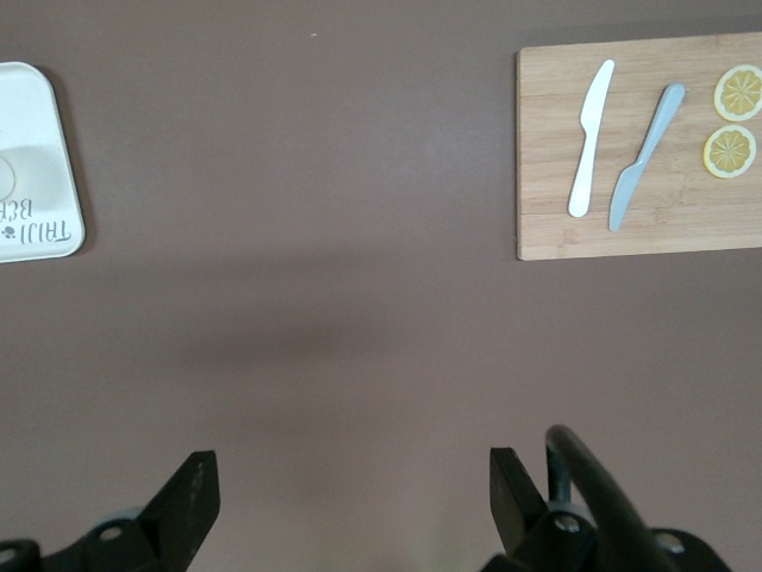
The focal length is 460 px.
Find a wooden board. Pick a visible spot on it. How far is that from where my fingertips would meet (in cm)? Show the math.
Where the fingertips would meet: at (353, 455), depth ≈ 16.4 cm
Wooden board: at (684, 209), depth ≈ 53.6 cm
Forward = object depth − fingertip depth = 53.6 − 16.4 = 37.2 cm
Right of the fingertips ≈ 36.3 cm
Down from the fingertips ≈ -15.2 cm
Distance = √(forward² + right² + down²) = √(37.2² + 36.3² + (-15.2)²) = 54.2 cm
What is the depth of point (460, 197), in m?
0.549
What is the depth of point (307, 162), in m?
0.542
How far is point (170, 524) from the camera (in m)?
0.117
